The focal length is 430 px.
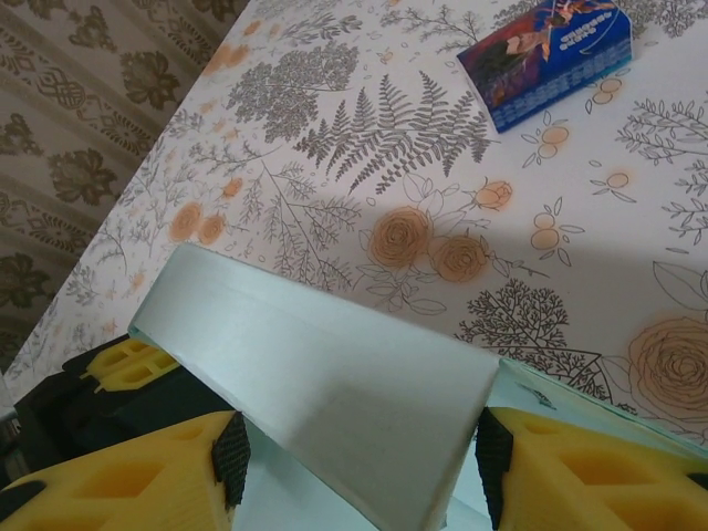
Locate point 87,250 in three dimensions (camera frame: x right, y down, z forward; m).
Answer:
(-0.285, -0.016, 0.454)

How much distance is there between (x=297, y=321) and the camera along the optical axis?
11.8cm

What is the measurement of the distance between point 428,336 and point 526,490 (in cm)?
3.4

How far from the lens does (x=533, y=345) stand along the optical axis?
0.628 feet

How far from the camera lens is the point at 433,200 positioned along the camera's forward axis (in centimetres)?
25.1

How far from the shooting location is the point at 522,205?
22.1 cm

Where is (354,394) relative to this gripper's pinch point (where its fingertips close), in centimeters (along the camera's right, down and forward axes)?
(-0.2, -0.7, 0.3)

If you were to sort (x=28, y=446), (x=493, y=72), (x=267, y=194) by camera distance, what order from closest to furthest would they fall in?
(x=28, y=446) → (x=493, y=72) → (x=267, y=194)

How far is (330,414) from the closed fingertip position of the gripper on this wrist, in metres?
0.008

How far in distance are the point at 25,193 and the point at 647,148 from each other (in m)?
0.563

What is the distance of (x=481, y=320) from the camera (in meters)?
0.208

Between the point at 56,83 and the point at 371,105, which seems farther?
the point at 56,83

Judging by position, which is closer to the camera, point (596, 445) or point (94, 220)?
point (596, 445)

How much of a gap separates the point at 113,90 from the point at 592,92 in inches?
19.59

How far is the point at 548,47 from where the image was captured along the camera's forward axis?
0.216 metres

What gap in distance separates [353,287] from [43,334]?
14.25 inches

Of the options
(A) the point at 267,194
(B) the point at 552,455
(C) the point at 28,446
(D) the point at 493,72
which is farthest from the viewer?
(A) the point at 267,194

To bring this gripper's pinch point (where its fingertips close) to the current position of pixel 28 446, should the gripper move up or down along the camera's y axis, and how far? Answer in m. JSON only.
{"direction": "down", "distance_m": 0.025}

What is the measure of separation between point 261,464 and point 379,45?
12.10 inches

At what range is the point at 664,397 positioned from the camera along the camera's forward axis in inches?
6.32

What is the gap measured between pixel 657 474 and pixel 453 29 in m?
0.312

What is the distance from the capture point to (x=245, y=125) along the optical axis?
1.289 ft

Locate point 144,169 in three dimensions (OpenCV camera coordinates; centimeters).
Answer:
(-23.0, -10.3, 46.3)

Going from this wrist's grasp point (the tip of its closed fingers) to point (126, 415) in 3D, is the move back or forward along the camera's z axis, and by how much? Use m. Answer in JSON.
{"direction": "forward", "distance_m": 0.055}

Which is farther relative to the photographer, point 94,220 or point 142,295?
point 94,220

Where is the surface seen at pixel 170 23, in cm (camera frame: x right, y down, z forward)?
(-22.4, -29.0, 51.4)

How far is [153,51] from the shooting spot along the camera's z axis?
1.675 feet
